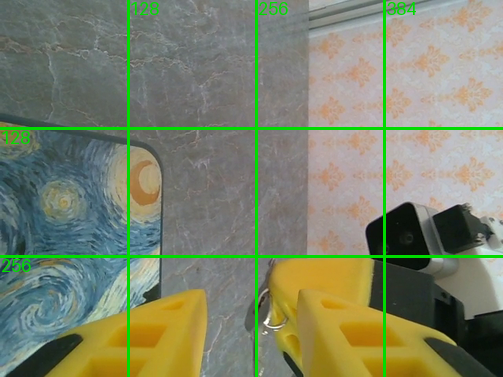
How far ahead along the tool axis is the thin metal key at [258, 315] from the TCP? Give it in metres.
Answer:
0.021 metres.
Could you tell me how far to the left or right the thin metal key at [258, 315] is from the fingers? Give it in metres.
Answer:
Right 0.003 metres.
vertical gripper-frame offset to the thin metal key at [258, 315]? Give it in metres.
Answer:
Down 0.028 metres.
